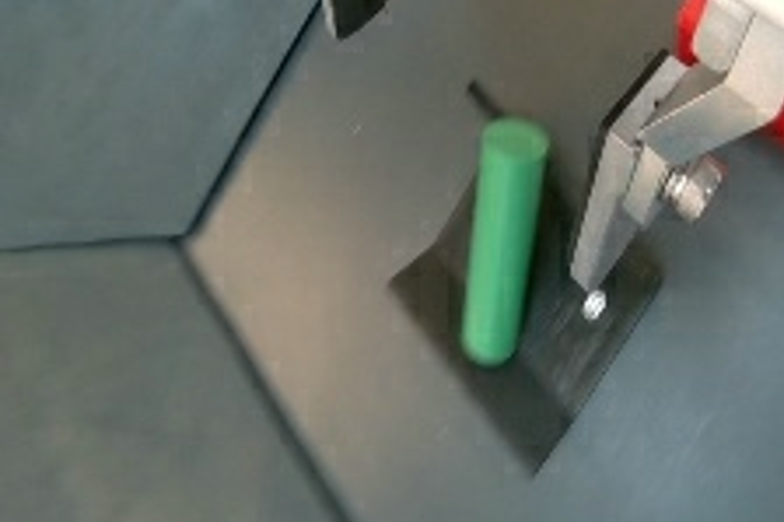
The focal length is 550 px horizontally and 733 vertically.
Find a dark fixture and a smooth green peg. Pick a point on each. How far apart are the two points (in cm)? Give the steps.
Dark fixture: at (561, 387), depth ≈ 32.0 cm
Smooth green peg: at (509, 246), depth ≈ 27.9 cm
Gap across the image ≈ 7.3 cm
Depth gap = 32.0 - 27.9 = 4.1 cm
Straight-line distance = √(gap across the image² + depth gap²) = √(7.3² + 4.1²) = 8.4 cm
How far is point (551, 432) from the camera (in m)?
0.307
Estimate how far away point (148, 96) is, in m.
0.412
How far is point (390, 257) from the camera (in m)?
0.378
